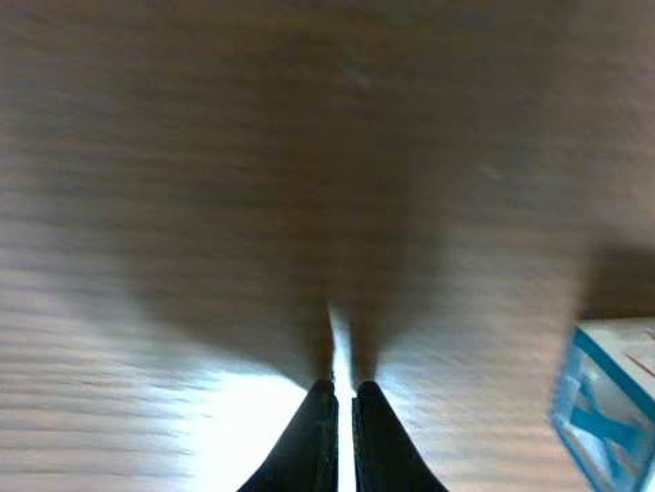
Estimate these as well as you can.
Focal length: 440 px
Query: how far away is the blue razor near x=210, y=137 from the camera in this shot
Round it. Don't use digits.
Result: No blue razor in this image.
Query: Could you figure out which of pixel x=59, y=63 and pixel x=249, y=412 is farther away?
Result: Pixel x=249, y=412.
